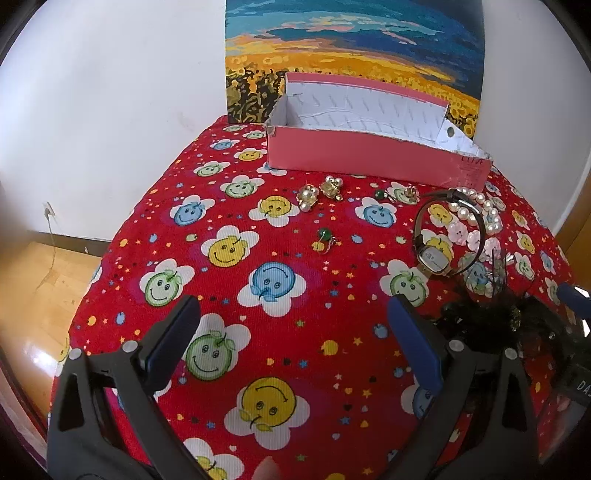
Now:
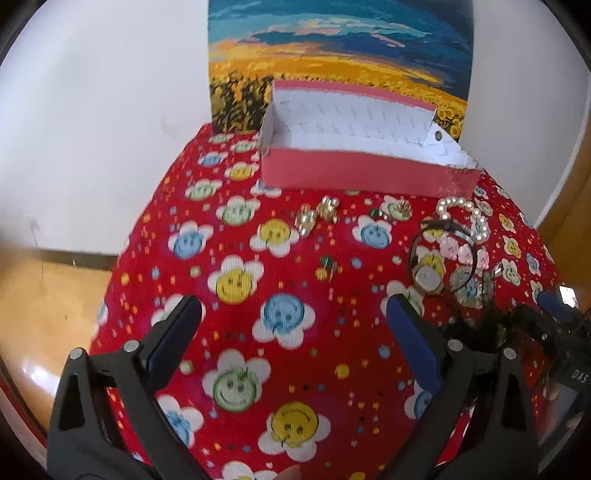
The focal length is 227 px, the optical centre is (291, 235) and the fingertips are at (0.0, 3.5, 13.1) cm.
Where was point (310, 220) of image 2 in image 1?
[312, 196]
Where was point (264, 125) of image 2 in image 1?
[275, 111]
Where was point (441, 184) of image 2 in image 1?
[451, 173]
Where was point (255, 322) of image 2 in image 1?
[242, 287]
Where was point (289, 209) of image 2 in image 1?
[292, 187]
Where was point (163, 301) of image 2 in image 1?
[155, 264]
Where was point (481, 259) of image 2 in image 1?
[493, 248]
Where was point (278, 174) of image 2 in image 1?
[284, 154]
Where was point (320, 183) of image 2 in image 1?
[326, 166]
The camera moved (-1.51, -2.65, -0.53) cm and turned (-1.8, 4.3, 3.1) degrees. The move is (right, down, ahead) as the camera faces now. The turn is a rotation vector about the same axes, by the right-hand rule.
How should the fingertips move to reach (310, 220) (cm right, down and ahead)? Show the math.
Match in image 1: (312, 196)
Lens distortion: small
Without the rotation = (312, 196) rotated by (1.8, -4.3, -3.1) degrees = (293, 188)
Parallax in y = 188 - 220 = -32 px
Pixels from centre = 188 - 235 = -47 px
Depth = (focal length * move down - pixels from centre * move ahead) / parallax = (227 * (-2.65) - (-47) * (-0.53)) / (-32) = (-601.55 - 24.91) / (-32) = -626.46 / (-32) = 19.6 cm
Right of the camera = (x - centre x) * depth / focal length = (310 - 291) * 19.6 / 227 = 1.6 cm
Down from the camera = (y - centre y) * depth / focal length = (220 - 235) * 19.6 / 227 = -1.3 cm
Offset = (right, down, depth) - fingertips = (1.6, -1.3, 19.6) - (0.0, 3.5, 13.1) = (1.6, -4.8, 6.5) cm
Would closing now pinch that exact spot? no
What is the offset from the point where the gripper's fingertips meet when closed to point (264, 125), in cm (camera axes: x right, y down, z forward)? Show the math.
Match in image 1: (275, 111)
Lens distortion: too large to triangulate
Estimated depth ~ 24.2 cm
Right of the camera ~ -3.2 cm
Down from the camera ~ -12.9 cm
Offset = (right, down, depth) - fingertips = (-3.2, -12.9, 24.2) - (0.0, 3.5, 13.1) = (-3.2, -16.4, 11.1) cm
Would closing now pinch that exact spot? no
